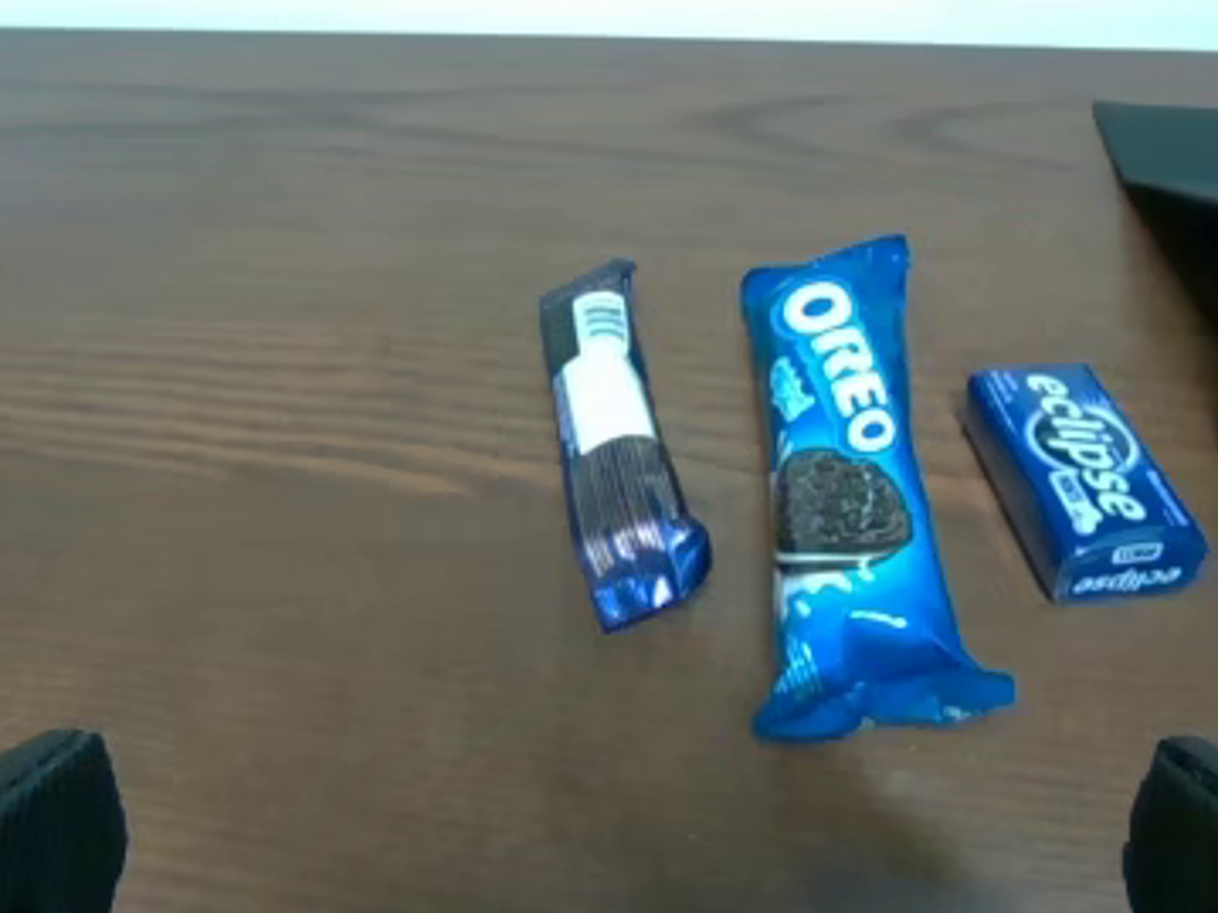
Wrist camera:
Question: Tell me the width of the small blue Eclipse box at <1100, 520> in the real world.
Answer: Best guess: 4.1 centimeters.

